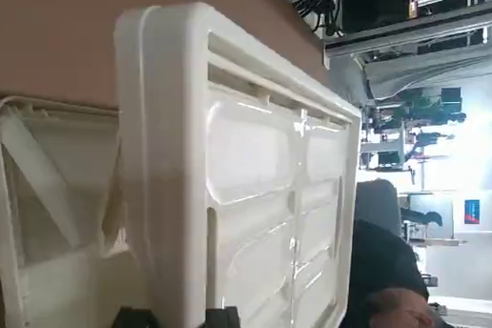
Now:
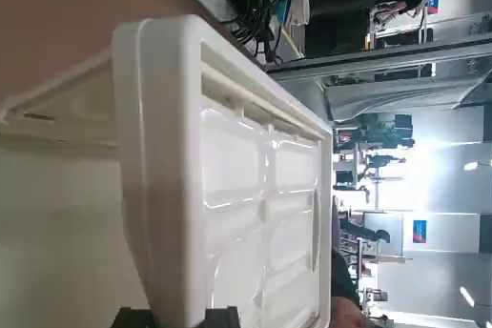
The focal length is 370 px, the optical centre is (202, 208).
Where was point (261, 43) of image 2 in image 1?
[322, 15]
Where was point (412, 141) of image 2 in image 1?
[463, 115]
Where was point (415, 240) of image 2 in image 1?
[467, 221]
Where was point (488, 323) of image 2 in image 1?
out of view
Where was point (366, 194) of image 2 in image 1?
[411, 174]
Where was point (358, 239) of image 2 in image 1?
[405, 223]
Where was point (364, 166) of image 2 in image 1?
[411, 145]
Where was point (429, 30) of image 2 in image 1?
out of view
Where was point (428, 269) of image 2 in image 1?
[483, 251]
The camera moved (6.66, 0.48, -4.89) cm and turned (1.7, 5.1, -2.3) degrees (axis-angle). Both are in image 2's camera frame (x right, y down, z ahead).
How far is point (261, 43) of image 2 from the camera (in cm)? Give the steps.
In image 1: (322, 15)
Lens distortion: small
Corrected for the turn = (322, 15) rotated by (-1.7, -5.1, 2.3) degrees = (292, 37)
Parallax in x = 292 - 261 = 31 px
Pixels from centre = 292 - 202 = 90 px
Depth = (focal length × move right - pixels from centre × move ahead) / parallax = (370 × 6.66 - 90 × (-4.89)) / 31 = (2464.2 - (-440.1)) / 31 = 2904.3 / 31 = 93.7 cm
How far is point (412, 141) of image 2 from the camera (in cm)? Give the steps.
In image 1: (463, 115)
Lens distortion: small
Corrected for the turn = (463, 115) rotated by (-1.7, -5.1, 2.3) degrees = (418, 141)
Parallax in x = 418 - 412 = 6 px, too small to triangulate
Depth by eye ≈ 630.3 cm
